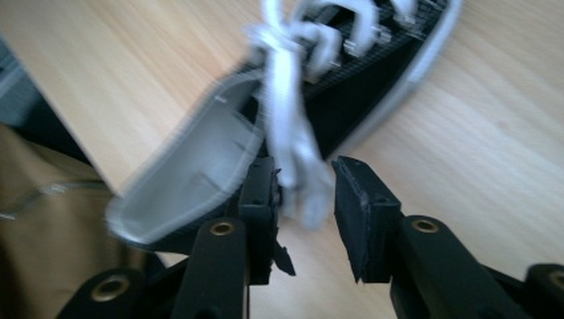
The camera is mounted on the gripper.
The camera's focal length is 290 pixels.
The spot at 539,36 and the spot at 81,65 differ in depth, and the closer of them is the spot at 539,36.
The spot at 476,84 and the spot at 334,92 differ in depth, and the closer of them is the spot at 334,92.
The spot at 305,51 and the spot at 140,57 differ in depth, and the closer of them is the spot at 305,51.
The spot at 478,149 appears at a camera distance of 17.5 cm.
